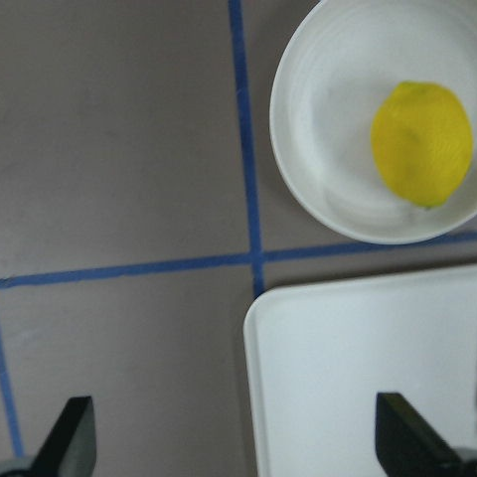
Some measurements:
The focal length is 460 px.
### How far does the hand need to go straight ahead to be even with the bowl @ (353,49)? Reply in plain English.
It's 215 millimetres.

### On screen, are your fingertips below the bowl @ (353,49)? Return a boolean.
True.

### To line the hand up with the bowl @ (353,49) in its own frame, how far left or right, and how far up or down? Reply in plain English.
To center the bowl @ (353,49) on the tool axis, the gripper moves 106 millimetres right and 180 millimetres up.

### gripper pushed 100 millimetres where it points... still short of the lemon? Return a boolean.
true

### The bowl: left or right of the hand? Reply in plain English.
Looks like right.

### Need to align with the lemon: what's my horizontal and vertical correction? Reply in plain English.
138 millimetres right and 113 millimetres up to line up with the lemon.

